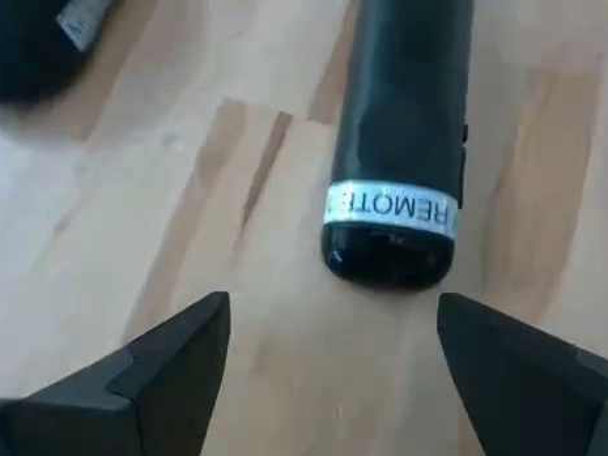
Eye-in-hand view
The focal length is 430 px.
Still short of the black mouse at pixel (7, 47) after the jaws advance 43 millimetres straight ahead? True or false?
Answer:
true
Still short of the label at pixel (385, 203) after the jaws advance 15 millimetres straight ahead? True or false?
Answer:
true
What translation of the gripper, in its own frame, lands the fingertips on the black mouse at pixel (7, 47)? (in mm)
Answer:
110 millimetres to the left, then 68 millimetres up, then 63 millimetres forward
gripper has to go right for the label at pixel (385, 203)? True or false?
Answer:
true
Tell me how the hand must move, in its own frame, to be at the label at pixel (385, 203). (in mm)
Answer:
18 millimetres to the right, then 21 millimetres up, then 32 millimetres forward
